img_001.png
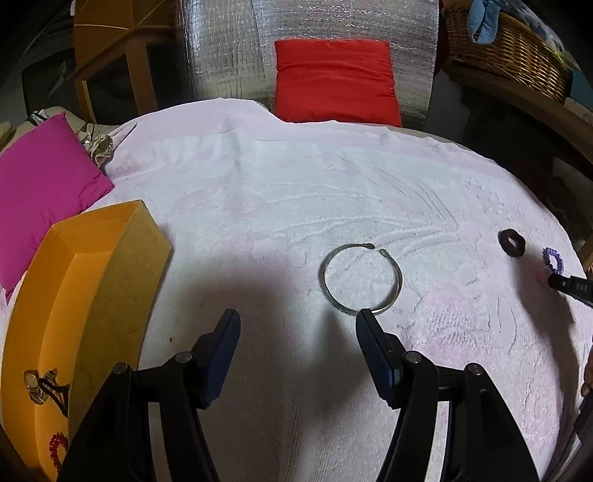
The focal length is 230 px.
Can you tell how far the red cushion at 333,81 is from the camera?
about 21.3 in
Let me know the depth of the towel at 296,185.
about 10.5 in
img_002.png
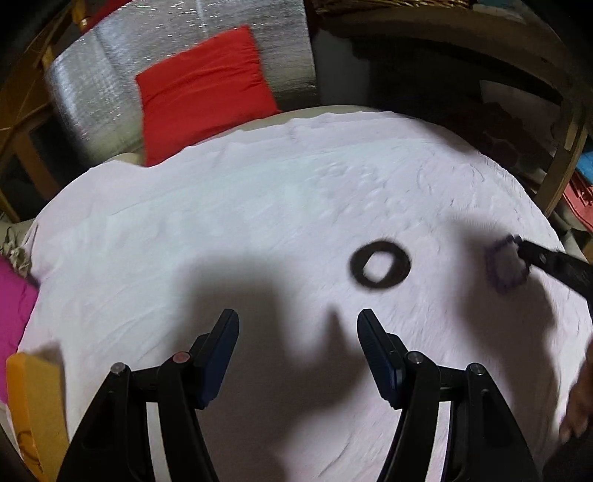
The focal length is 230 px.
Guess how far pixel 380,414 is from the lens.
about 4.3 in
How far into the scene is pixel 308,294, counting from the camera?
about 6.6 in
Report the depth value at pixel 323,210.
about 8.6 in
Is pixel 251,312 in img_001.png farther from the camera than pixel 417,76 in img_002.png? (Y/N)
N
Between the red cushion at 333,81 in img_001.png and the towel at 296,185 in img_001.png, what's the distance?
about 21.1 in
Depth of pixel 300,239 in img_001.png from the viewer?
about 8.0 in
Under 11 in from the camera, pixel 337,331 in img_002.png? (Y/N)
Y
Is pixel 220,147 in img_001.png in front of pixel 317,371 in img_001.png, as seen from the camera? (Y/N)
N
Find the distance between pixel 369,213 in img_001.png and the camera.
about 8.8 in
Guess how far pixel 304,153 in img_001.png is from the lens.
about 13.1 in
